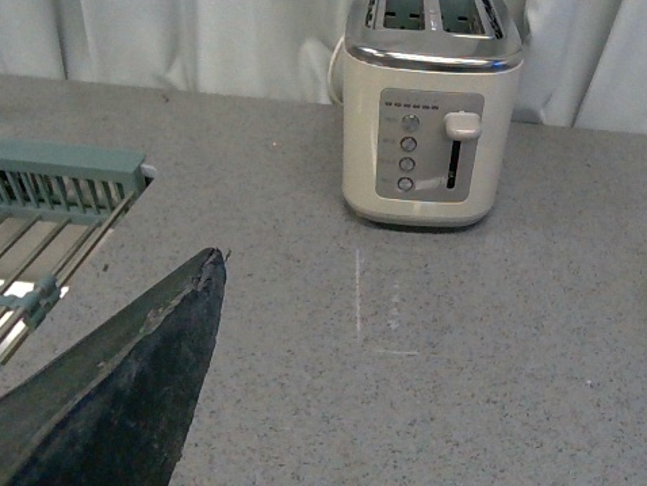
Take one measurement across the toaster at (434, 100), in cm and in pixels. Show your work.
Real size ≈ 14.3 cm
Opposite edges: (342, 96), (512, 105)
Size in the image = sqrt((512 - 342)^2 + (105 - 96)^2) = 170 px
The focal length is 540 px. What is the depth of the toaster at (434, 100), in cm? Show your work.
Depth = focal length * real size / size in the image = 540 * 14.3 / 170 = 45.4 cm
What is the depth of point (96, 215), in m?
0.613
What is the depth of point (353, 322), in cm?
42.7
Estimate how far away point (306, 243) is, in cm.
50.2
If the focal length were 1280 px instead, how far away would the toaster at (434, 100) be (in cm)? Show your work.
Depth = focal length * real size / size in the image = 1280 * 14.3 / 170 = 107.7 cm
